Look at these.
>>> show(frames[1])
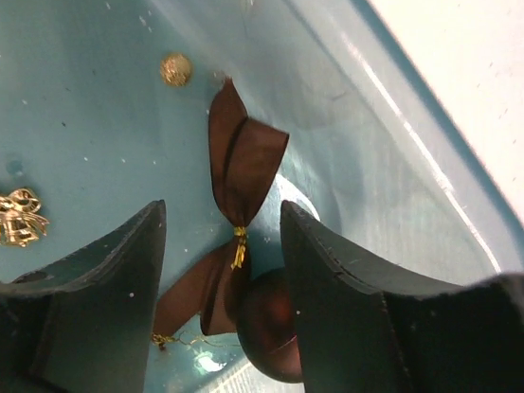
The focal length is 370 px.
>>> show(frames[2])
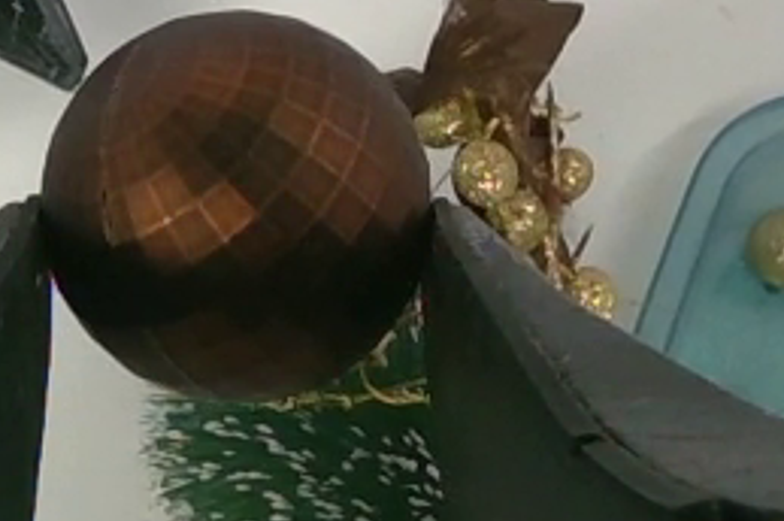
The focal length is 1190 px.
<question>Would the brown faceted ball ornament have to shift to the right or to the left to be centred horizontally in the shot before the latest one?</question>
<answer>Right</answer>
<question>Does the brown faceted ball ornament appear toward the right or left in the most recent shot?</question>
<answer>Left</answer>
